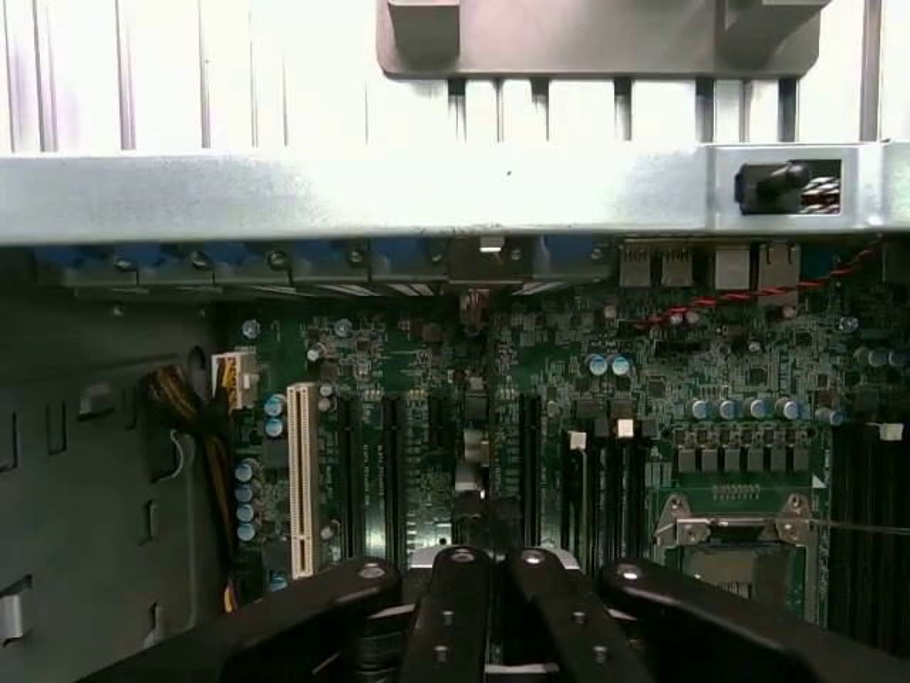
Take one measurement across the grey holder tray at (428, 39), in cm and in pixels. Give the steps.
Actual size ~ 20.5 cm
Opposite edges: (377, 39), (818, 39)
Apparent size = 818 - 377 = 441 px
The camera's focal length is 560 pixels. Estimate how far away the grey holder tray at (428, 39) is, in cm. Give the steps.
Distance = focal length * actual size / apparent size = 560 * 20.5 / 441 = 26.0 cm
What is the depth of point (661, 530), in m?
0.253
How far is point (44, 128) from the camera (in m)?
0.259
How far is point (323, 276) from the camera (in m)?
0.144
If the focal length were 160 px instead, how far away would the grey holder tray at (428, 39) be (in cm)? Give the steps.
Distance = focal length * actual size / apparent size = 160 * 20.5 / 441 = 7.4 cm
